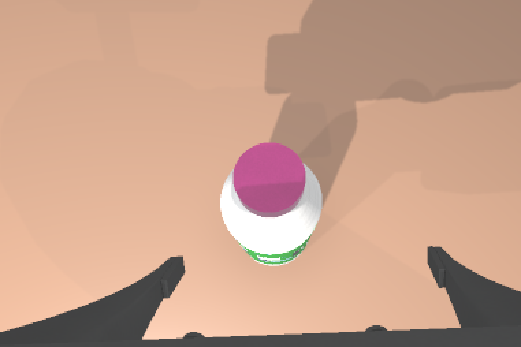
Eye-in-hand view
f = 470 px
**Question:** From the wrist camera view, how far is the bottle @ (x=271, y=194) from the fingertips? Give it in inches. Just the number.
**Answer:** 1.7

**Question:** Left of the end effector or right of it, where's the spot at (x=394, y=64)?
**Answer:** right

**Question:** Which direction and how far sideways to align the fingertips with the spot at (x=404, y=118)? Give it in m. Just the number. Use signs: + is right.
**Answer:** 0.071

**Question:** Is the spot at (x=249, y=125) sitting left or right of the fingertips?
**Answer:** left

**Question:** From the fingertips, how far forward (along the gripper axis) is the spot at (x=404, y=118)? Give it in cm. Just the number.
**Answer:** 23.9

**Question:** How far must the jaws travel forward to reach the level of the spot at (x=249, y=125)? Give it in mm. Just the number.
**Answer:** 223

